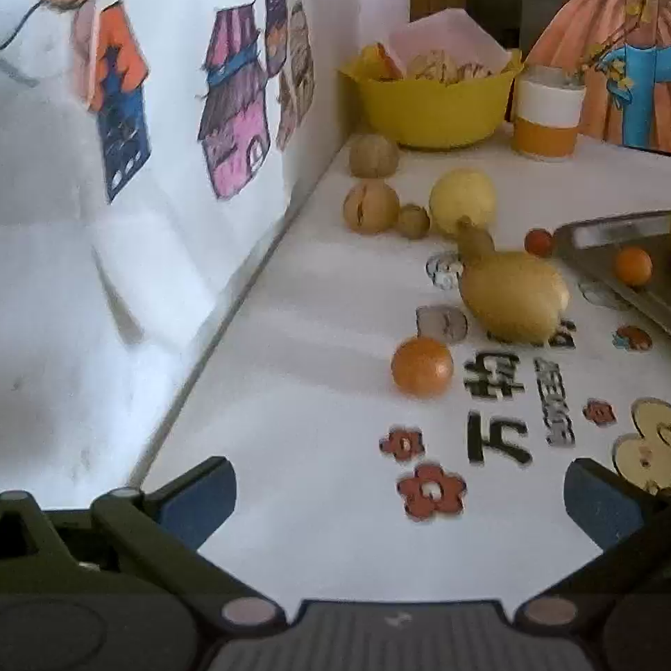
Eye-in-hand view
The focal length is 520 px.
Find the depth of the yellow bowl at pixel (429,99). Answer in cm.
roughly 49.3 cm
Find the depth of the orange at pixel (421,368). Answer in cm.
roughly 25.8 cm
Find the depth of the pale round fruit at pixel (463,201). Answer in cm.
roughly 37.5 cm
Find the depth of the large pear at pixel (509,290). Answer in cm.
roughly 27.7 cm
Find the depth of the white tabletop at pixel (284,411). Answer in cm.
roughly 25.7 cm
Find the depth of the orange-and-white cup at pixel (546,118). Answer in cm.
roughly 53.5 cm
